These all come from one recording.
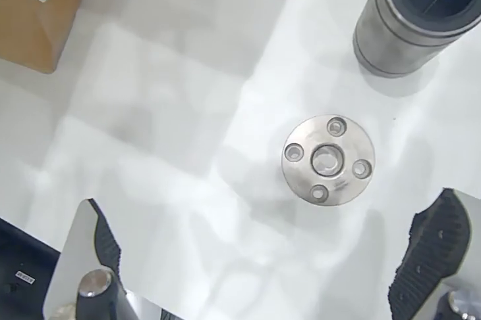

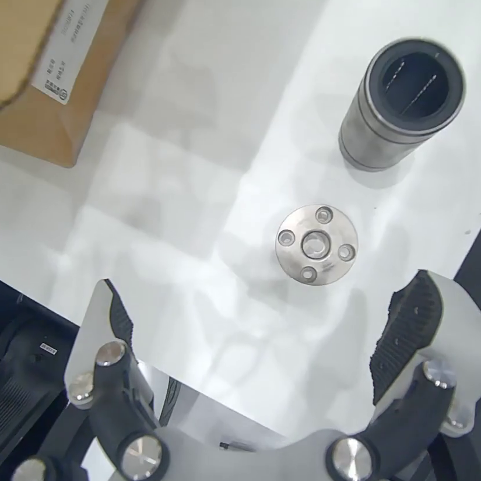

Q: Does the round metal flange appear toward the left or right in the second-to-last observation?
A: right
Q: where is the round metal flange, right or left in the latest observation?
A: right
